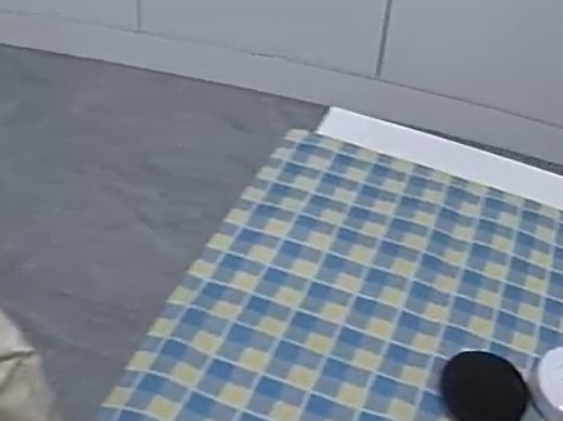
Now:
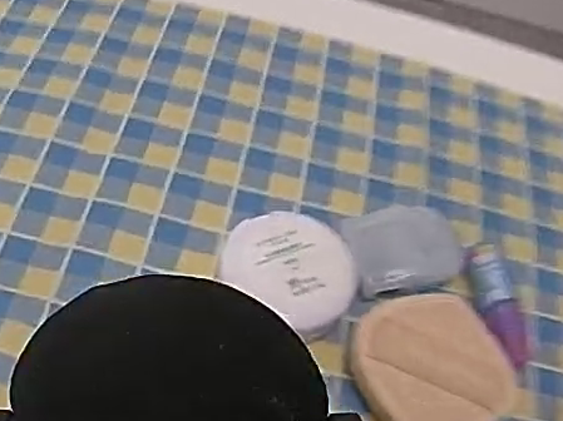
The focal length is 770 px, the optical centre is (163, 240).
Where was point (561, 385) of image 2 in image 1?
out of view
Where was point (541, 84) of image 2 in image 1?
out of view
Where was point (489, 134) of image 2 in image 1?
out of view
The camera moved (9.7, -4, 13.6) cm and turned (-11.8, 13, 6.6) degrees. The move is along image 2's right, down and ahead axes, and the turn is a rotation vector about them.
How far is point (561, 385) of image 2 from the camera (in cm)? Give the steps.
Same point in image 1: out of view, so can't triangulate
Depth ≈ 30.0 cm
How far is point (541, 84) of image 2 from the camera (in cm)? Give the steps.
Same point in image 1: out of view, so can't triangulate
Depth ≈ 41.4 cm
